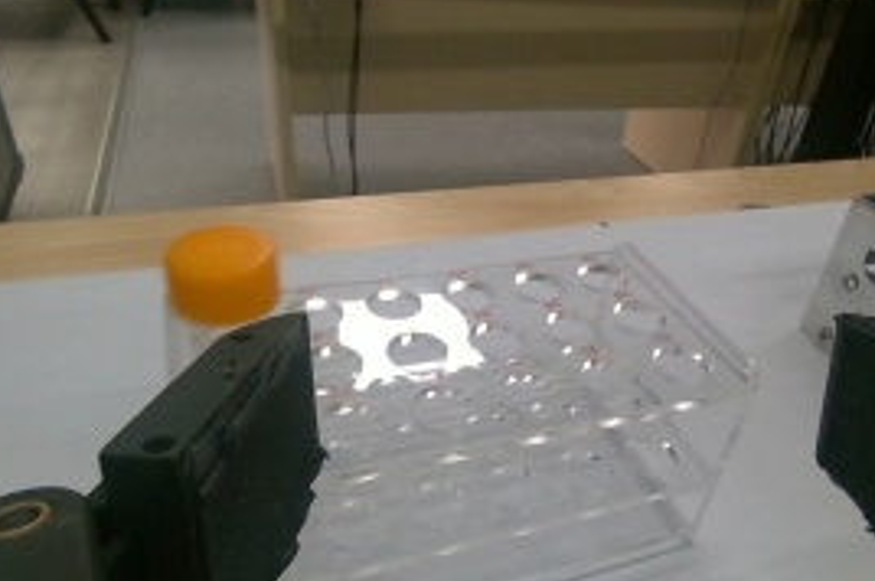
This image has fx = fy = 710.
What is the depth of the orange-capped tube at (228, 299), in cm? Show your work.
Real span ≈ 1.9 cm
Opposite edges: (169, 302), (276, 298)
Apparent span = √((276 − 169)² + (302 − 298)²) = 107 px
Distance from the camera = focal length × real span / apparent span = 710 × 1.9 / 107 = 12.6 cm
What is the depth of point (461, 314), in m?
0.21
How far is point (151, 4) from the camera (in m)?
3.31
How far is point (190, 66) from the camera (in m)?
2.71
